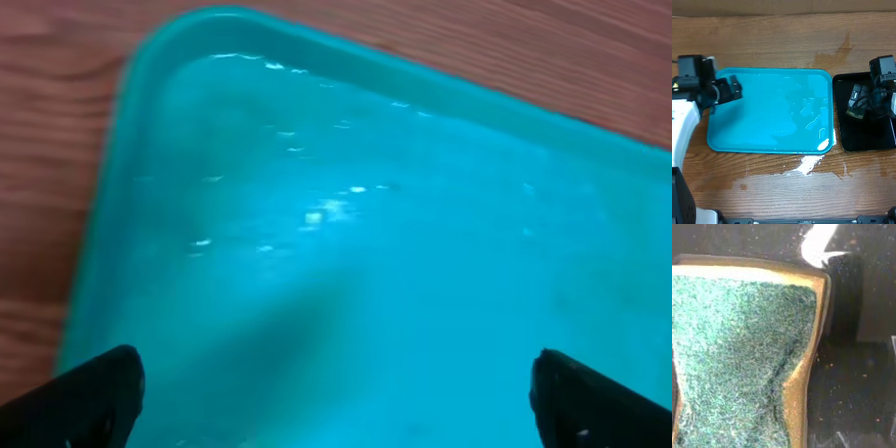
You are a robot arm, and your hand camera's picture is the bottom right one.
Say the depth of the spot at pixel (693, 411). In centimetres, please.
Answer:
12.2 centimetres
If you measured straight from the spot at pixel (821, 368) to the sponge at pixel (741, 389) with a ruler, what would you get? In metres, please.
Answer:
0.036 metres
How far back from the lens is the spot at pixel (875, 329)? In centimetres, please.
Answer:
13.1 centimetres
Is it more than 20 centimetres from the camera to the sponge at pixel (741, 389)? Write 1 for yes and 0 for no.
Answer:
0
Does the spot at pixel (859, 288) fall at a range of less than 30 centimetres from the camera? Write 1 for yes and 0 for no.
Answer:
1
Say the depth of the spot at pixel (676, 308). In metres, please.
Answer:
0.113 metres
